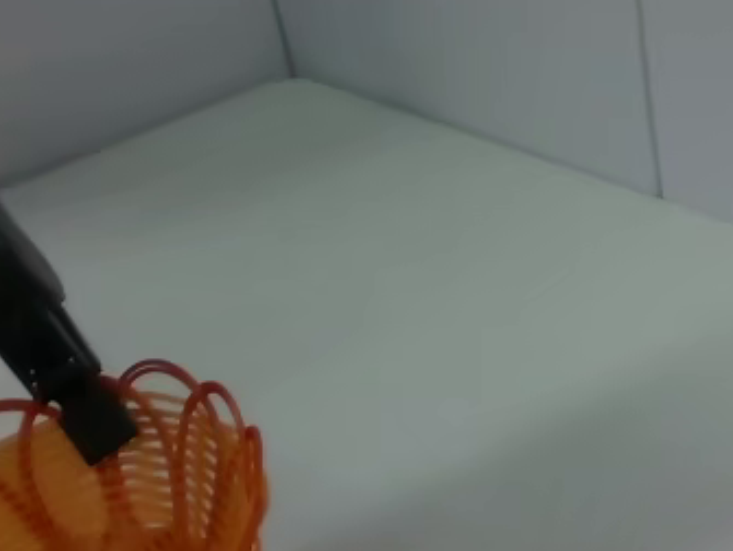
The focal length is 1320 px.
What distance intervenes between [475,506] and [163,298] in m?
0.270

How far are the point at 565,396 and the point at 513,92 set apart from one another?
257 mm

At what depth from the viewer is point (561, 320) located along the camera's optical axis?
1.882 ft

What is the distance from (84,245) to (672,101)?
35.3 centimetres

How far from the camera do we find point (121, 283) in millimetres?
716

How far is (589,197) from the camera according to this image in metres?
0.678

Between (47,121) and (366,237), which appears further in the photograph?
(47,121)

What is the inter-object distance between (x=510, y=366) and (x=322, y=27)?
1.368 feet

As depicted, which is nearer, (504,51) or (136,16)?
(504,51)

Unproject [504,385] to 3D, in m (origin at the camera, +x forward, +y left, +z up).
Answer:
(0.537, -0.056, -0.045)

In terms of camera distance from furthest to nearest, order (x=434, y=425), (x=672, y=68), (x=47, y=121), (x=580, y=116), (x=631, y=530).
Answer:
(x=47, y=121), (x=580, y=116), (x=672, y=68), (x=434, y=425), (x=631, y=530)

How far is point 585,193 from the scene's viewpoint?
2.238 ft

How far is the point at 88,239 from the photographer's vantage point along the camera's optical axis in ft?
2.567

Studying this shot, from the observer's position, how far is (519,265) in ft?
2.064

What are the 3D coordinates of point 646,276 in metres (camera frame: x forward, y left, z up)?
(0.590, -0.125, 0.000)

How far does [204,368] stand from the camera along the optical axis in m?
0.608

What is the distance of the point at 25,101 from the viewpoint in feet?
2.929

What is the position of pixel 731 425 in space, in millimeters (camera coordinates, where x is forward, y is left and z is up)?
(479, -133, -55)

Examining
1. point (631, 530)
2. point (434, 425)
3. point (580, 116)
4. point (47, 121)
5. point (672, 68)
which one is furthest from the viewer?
point (47, 121)

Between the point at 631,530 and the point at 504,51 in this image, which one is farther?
the point at 504,51

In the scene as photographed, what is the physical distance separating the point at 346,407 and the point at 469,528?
0.341 ft

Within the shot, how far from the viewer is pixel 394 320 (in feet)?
1.994

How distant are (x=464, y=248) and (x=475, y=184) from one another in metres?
0.076
